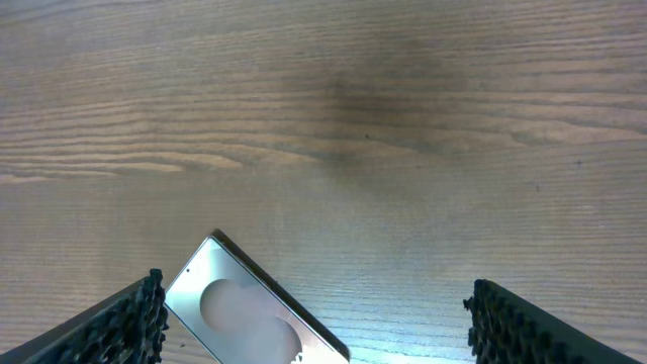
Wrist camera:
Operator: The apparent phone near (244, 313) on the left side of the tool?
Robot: Yes.
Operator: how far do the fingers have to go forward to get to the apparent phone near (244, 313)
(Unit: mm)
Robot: 132 mm.
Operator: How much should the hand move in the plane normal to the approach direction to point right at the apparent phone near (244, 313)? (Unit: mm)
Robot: Left 70 mm, down 153 mm.
